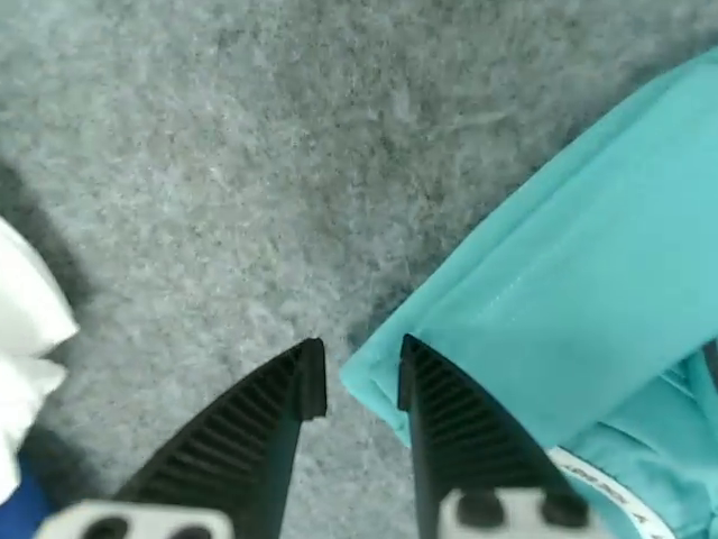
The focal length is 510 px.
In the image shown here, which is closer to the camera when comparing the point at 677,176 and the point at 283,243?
the point at 677,176

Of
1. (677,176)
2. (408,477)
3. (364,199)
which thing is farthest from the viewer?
(408,477)

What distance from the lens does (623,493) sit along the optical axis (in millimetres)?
156

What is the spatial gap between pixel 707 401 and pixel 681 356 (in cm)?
3.3

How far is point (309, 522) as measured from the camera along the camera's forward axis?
0.591 feet

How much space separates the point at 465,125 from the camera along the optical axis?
135mm

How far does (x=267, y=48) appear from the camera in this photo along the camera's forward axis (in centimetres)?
12.9

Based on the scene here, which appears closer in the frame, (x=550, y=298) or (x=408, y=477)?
(x=550, y=298)

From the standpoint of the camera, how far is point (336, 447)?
16.9 cm

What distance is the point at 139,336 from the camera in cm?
15.4

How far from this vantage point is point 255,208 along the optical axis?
14.2 centimetres

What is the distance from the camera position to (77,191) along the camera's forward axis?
14.0cm

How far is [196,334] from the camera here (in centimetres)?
15.4

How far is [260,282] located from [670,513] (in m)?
0.15

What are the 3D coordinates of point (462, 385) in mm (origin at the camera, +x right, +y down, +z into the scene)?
(22, 24, 108)

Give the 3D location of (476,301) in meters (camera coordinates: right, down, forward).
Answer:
(0.031, 0.008, 0.130)

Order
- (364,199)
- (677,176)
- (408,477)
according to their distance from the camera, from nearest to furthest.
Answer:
(677,176)
(364,199)
(408,477)

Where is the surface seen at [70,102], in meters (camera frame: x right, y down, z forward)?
(-0.075, -0.044, 0.133)

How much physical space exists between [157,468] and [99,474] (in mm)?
110

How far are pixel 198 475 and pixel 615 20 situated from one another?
0.14 m

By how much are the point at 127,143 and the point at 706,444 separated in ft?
0.61

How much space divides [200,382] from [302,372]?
5.7cm

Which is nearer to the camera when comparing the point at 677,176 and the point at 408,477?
the point at 677,176
